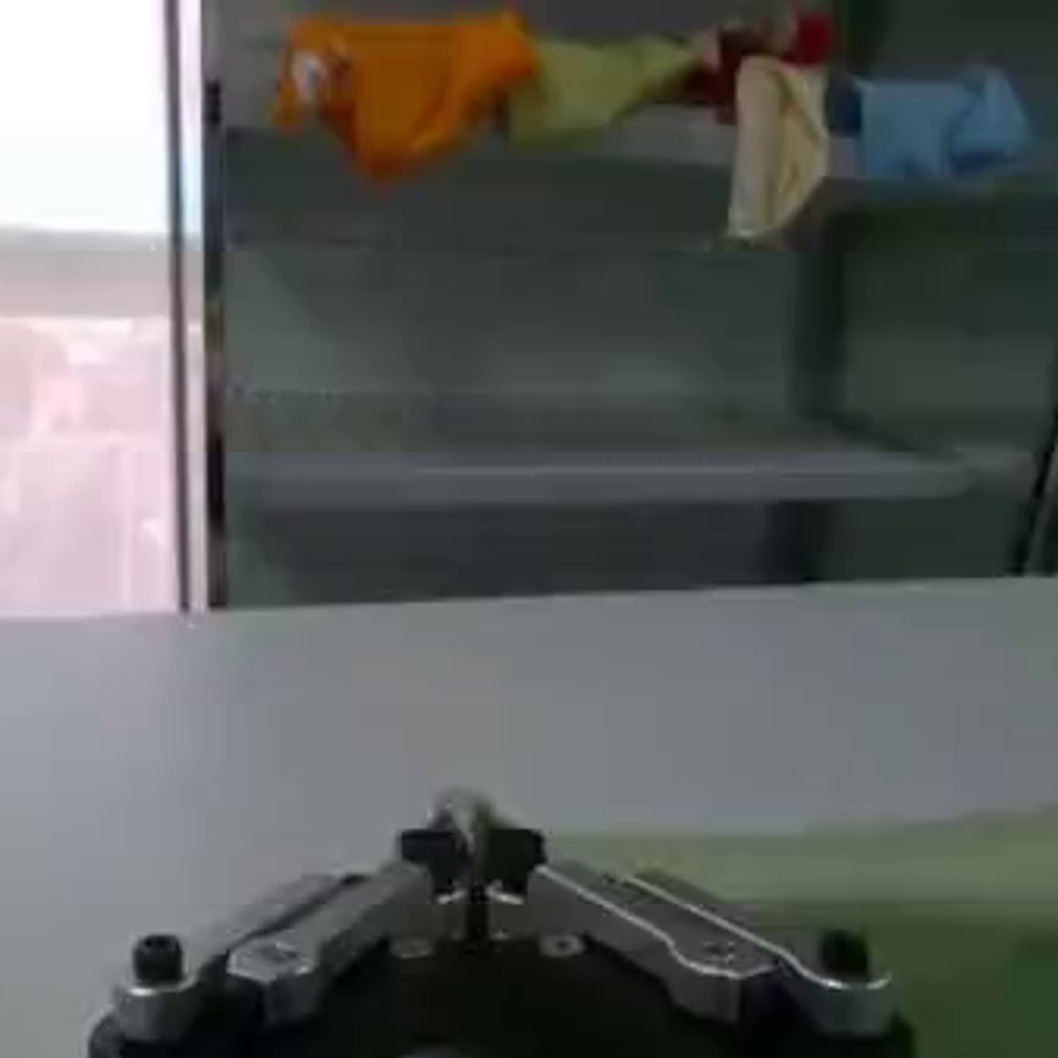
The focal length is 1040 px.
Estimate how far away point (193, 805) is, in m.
0.358
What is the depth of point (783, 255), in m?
1.499
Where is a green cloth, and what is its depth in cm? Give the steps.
Location: (594, 83)
Edges: (516, 91), (667, 91)
Apparent span = 667 - 516 = 151 px
Real span ~ 14.4 cm
Distance = focal length * real span / apparent span = 1040 * 14.4 / 151 = 99.2 cm
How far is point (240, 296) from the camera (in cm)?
133.8
